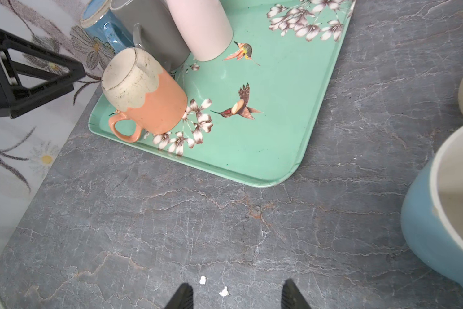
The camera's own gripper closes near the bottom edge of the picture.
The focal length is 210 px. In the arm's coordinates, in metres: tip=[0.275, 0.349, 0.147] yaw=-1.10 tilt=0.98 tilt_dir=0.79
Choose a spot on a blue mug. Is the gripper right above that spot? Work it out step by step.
Blue mug: pixel (433, 234)
Where the gripper would land: (292, 287)
Offset right in the picture ≈ 0.092 m
Offset up in the picture ≈ 0.025 m
Picture right, in the arm's axes = (cos(yaw), sin(yaw)) = (cos(-1.10), sin(-1.10)) = (0.454, -0.891)
Picture up, in the arm's axes = (-sin(yaw), cos(yaw)) = (0.891, 0.454)
Move = offset right × picture right + offset up × picture up = 0.092 × (0.454, -0.891) + 0.025 × (0.891, 0.454) = (0.064, -0.071) m
New position = tip + move = (0.275, 0.349) + (0.064, -0.071) = (0.339, 0.278) m
Length of the move = √(0.064² + (-0.071)²) = 0.096 m
Lined up (within 0.02 m)? 0.096 ≥ 0.02, so no
